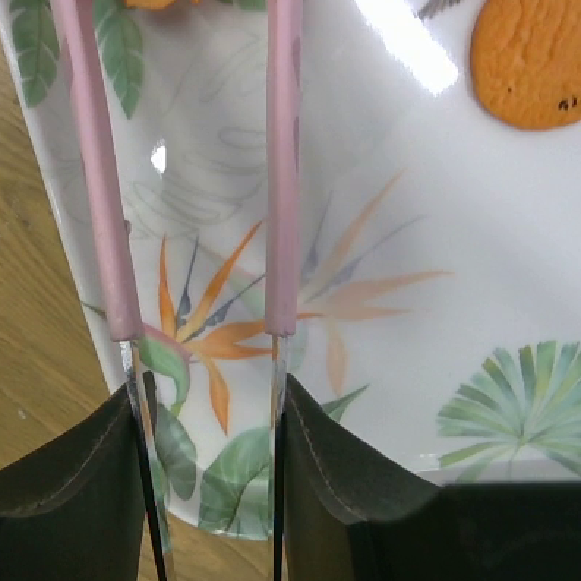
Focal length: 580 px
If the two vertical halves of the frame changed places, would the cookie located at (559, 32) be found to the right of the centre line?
no
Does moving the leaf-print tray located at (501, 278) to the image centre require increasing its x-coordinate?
no
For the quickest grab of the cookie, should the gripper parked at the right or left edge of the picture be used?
right
